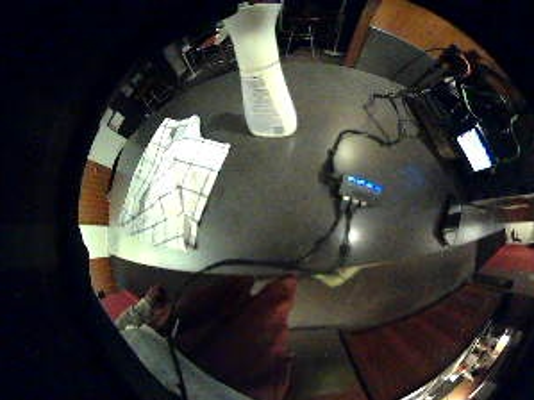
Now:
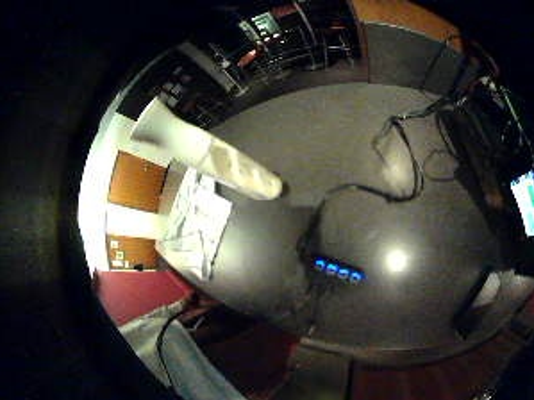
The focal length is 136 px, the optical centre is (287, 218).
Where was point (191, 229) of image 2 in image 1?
[164, 189]
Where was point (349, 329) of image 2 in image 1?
[378, 247]
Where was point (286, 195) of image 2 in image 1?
[301, 134]
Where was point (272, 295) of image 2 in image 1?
[299, 234]
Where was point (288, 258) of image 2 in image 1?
[313, 187]
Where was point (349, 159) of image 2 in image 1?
[349, 115]
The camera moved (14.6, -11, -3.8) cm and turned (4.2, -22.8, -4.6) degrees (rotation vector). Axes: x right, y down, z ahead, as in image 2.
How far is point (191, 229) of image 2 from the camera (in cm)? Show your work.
In image 1: (164, 189)
Lens distortion: too large to triangulate
Depth ≈ 40.7 cm
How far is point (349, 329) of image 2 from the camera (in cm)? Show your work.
In image 1: (378, 247)
Lens distortion: too large to triangulate
Depth ≈ 18.3 cm
